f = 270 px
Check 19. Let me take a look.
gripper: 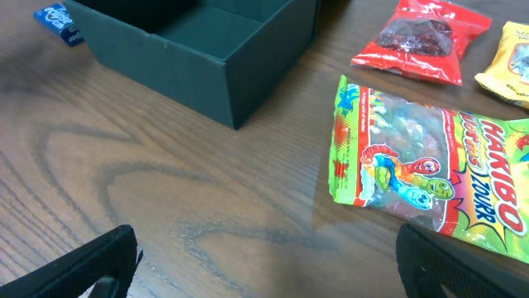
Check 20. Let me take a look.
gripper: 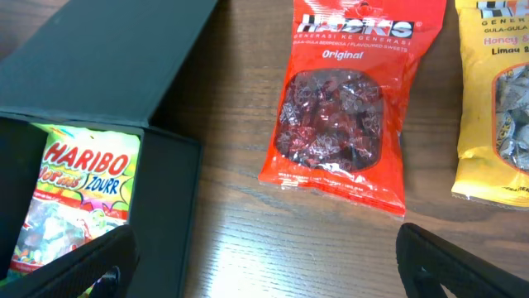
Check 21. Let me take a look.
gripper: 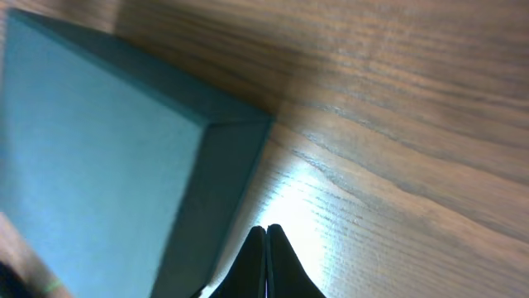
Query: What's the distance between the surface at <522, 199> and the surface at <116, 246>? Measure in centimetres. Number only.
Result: 24.2
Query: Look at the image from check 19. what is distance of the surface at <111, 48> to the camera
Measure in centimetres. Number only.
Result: 28.0
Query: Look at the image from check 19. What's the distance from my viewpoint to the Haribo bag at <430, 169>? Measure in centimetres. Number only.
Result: 21.0
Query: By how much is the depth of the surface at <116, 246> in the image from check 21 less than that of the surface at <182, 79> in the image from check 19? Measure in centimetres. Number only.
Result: 6.8
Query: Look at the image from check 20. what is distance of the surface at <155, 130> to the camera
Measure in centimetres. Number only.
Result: 18.8
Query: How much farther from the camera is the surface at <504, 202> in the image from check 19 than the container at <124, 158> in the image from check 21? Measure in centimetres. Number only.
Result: 3.8
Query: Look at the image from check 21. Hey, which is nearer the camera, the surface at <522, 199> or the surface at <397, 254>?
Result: surface at <522, 199>
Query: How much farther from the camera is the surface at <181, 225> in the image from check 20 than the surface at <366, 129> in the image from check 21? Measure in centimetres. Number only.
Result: 6.0
